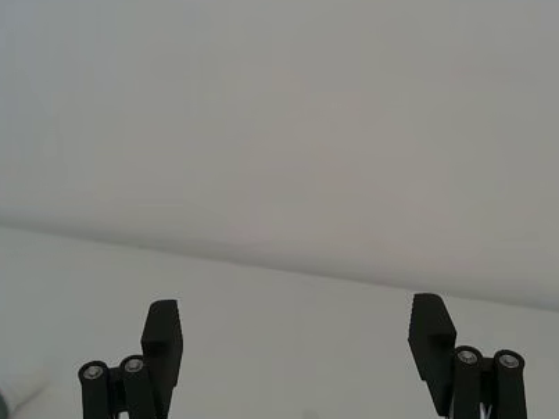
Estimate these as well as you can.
Point [149, 120] has a depth from the camera of 0.405 metres.
Looking through the camera, point [440, 192] is about 0.367 metres away.
From the lens, point [447, 35] is about 0.325 metres away.
The depth of point [344, 126] is 0.366 metres.
The image puts point [278, 182] at a depth of 0.399 metres.
